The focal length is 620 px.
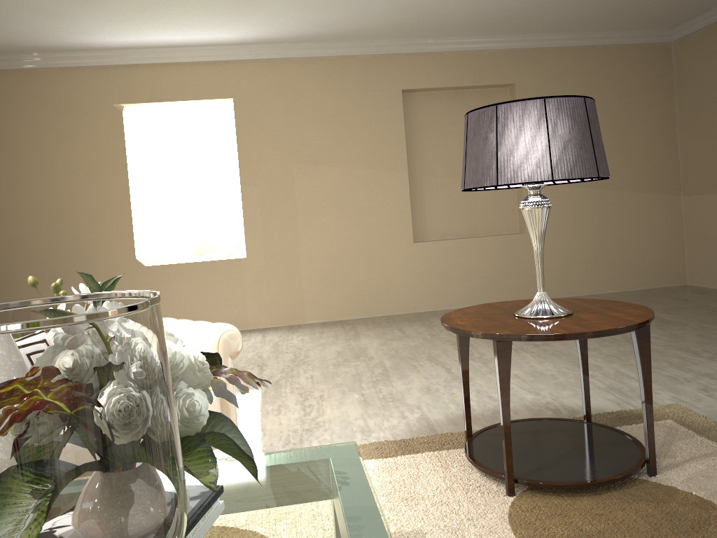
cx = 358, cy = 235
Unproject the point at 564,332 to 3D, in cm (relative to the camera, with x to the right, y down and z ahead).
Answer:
(58, 27, 175)

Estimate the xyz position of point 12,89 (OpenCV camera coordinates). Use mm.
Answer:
(-2761, -1167, 4943)

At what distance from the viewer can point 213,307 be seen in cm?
519

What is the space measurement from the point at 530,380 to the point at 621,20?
12.0 ft

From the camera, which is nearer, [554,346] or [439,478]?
[439,478]

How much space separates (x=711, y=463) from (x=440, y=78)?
407 cm

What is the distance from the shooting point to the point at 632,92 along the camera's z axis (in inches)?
223

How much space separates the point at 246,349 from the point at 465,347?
8.32 feet

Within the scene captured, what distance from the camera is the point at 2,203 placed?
495cm

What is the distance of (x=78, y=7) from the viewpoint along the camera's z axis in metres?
4.03

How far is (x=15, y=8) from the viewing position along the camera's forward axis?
3955 millimetres

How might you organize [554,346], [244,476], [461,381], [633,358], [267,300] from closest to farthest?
[461,381]
[633,358]
[554,346]
[267,300]
[244,476]

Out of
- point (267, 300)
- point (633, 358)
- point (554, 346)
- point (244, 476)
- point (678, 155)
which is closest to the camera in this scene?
point (633, 358)

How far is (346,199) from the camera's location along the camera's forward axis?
5326mm

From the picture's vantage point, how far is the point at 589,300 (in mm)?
2260

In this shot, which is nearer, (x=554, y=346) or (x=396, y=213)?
(x=554, y=346)

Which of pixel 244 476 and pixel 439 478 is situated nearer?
pixel 439 478

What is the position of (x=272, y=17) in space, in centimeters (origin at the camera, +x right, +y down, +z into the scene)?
(-63, -159, 453)

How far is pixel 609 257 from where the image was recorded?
5667mm

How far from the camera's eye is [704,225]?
5.49 metres

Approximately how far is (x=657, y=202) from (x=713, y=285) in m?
0.87

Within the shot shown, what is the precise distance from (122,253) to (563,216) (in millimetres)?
3835

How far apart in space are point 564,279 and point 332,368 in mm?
2839
